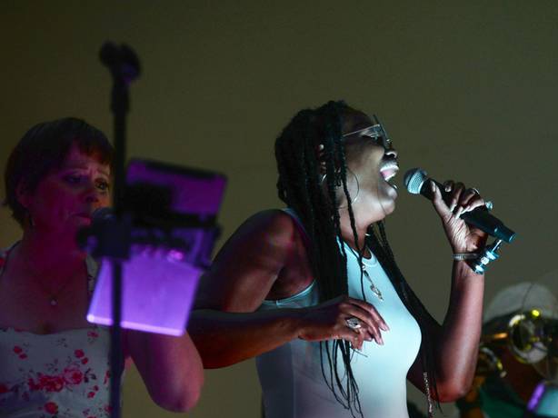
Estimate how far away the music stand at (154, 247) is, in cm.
350.1
